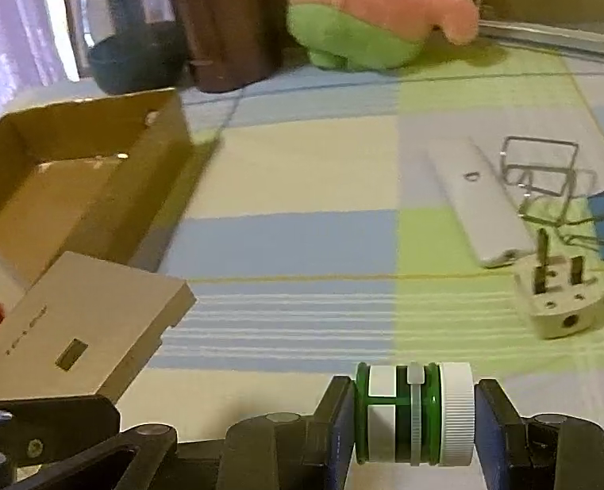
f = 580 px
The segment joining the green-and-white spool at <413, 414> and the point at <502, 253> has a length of 240 mm.
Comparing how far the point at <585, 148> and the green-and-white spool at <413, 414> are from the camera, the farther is the point at <585, 148>.
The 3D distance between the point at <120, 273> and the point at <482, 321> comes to 197 mm.
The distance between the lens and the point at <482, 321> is 316 mm.
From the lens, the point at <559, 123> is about 463 mm away.
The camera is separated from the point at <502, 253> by 345 mm.
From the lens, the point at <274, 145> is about 522 mm away.
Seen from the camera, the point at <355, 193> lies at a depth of 438 mm.
